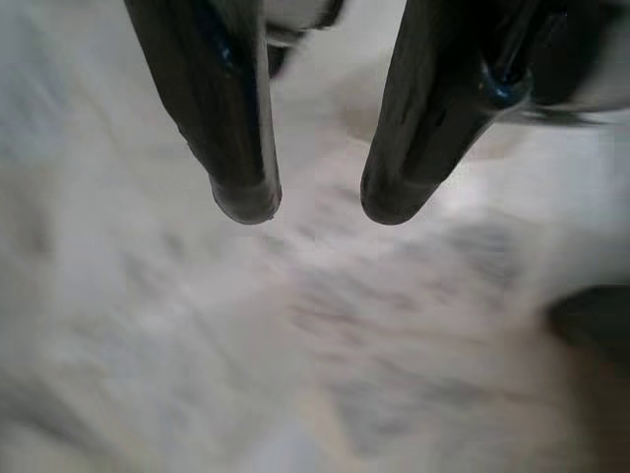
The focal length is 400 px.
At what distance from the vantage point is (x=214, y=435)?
2.773 ft

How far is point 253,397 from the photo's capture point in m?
0.844

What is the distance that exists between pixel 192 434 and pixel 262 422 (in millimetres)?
152

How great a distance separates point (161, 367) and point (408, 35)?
91.7 cm

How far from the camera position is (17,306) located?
0.882 metres

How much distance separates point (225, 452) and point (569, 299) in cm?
81.1

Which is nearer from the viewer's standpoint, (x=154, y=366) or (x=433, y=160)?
(x=433, y=160)

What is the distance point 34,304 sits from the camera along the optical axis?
0.880m

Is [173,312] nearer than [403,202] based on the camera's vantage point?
No

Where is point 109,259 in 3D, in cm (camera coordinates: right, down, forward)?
(-45.3, 6.1, 87.6)

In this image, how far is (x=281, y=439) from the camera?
2.752 ft

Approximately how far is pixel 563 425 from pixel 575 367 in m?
0.128

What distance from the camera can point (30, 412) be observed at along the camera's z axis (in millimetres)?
864

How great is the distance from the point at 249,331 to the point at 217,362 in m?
0.098

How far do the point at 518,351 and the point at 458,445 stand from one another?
0.791ft

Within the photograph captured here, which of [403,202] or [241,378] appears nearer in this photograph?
[403,202]

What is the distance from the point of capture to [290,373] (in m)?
0.839

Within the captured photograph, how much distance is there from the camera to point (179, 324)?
2.793ft

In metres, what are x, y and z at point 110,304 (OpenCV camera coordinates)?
(-0.446, 0.159, 0.867)

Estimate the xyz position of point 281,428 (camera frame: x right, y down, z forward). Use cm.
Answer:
(-7.2, 41.4, 83.9)

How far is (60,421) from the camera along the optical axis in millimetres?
861
